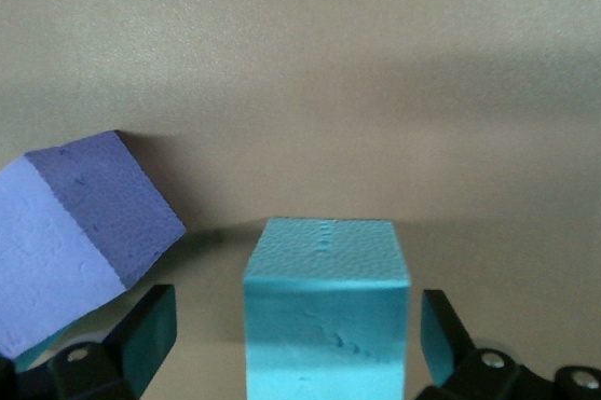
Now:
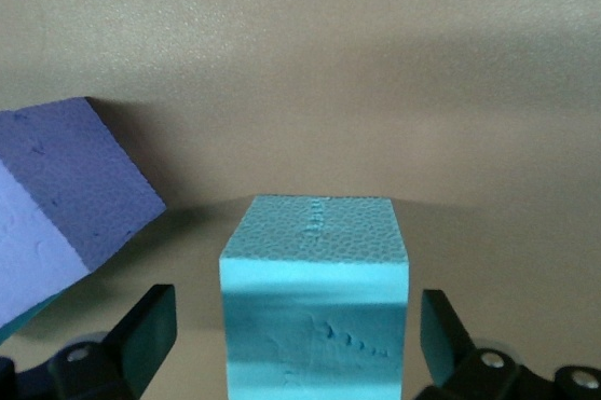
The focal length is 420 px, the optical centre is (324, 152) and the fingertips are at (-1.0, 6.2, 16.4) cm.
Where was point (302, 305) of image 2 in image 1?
[314, 319]
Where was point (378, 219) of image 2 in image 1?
[380, 240]
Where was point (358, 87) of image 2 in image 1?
[362, 114]
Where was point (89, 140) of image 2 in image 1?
[120, 170]
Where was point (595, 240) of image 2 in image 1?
[587, 247]
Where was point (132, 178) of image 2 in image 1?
[156, 203]
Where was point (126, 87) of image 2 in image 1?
[151, 121]
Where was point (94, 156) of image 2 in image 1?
[125, 185]
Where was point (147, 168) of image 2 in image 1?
[169, 194]
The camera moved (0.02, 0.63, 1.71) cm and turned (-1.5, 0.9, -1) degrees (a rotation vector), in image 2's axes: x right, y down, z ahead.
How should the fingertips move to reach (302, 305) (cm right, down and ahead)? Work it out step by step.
Same point in image 1: (314, 319)
Lens distortion: small
Corrected for the turn = (314, 319) rotated by (1.5, -0.9, 1) degrees = (305, 306)
Shift in x = 305 - 302 = 3 px, too small to triangulate
Estimated depth ~ 12.8 cm
Right of the camera = (x - centre x) * depth / focal length = (302 - 324) * 12.8 / 420 = -0.7 cm
Down from the camera = (y - centre y) * depth / focal length = (305 - 152) * 12.8 / 420 = 4.7 cm
Offset = (right, down, depth) - fingertips = (-0.7, 4.7, 12.8) - (-1.0, 6.2, 16.4) = (0.3, -1.5, -3.6) cm
Between the fingers? no
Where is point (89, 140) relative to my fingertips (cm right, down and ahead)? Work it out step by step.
Same point in image 1: (120, 170)
Lens distortion: small
Corrected for the turn = (120, 170) rotated by (1.5, -0.9, 1) degrees = (112, 155)
Shift in x = 112 - 89 = 23 px
Pixels from centre = 112 - 324 = -212 px
Depth = (focal length * move right - pixels from centre * move ahead) / shift = (420 * 0.02 - (-212) * 1.71) / 23 = (8.4 - (-362.52)) / 23 = 370.92 / 23 = 16.1 cm
Right of the camera = (x - centre x) * depth / focal length = (89 - 324) * 16.1 / 420 = -9.0 cm
Down from the camera = (y - centre y) * depth / focal length = (140 - 152) * 16.1 / 420 = -0.5 cm
Offset = (right, down, depth) - fingertips = (-9.0, -0.5, 16.1) - (-1.0, 6.2, 16.4) = (-8.0, -6.7, -0.3) cm
Between the fingers? no
